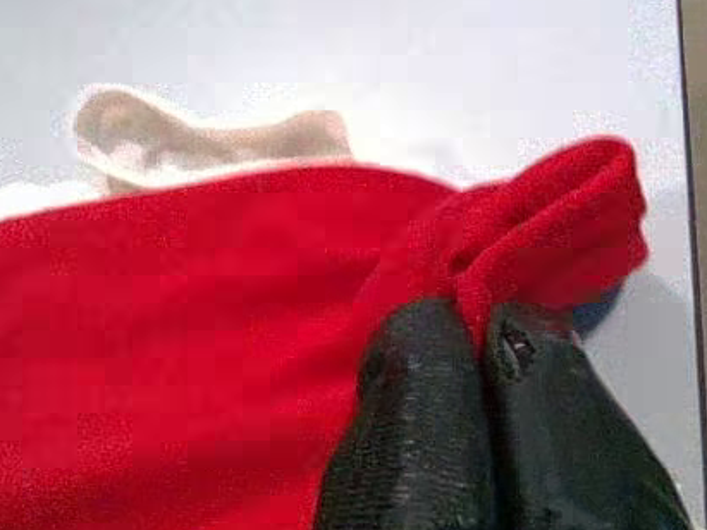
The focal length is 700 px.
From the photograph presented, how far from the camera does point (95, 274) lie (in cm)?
16.7

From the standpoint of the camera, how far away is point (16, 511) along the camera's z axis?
0.432 feet

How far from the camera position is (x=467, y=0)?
267 mm

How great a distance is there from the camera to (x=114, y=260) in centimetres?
16.7

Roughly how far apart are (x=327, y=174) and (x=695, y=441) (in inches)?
3.78

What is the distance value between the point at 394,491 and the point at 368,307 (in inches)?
2.87

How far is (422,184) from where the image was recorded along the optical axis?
15.6 cm

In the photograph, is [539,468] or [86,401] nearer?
[539,468]

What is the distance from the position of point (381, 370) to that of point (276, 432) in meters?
0.06

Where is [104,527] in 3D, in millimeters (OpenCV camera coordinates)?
(-44, 47, 128)

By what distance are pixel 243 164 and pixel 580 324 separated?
0.310 ft

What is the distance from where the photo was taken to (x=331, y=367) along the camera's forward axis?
135mm

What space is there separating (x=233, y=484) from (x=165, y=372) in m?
0.03

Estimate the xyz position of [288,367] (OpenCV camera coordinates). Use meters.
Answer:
(-0.013, 0.020, 0.138)

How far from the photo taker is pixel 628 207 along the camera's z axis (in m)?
0.11

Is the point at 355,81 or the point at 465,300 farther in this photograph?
the point at 355,81

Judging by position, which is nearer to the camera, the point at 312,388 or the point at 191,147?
the point at 312,388

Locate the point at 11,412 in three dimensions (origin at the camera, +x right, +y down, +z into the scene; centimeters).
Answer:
(-7.0, 3.0, 15.1)

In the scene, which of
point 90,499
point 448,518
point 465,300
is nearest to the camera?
point 448,518

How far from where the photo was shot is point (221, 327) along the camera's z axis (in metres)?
0.15

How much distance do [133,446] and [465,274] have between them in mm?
72

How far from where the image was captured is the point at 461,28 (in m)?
0.26

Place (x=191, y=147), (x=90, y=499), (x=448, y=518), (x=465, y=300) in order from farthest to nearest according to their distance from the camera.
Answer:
(x=191, y=147) > (x=90, y=499) > (x=465, y=300) > (x=448, y=518)
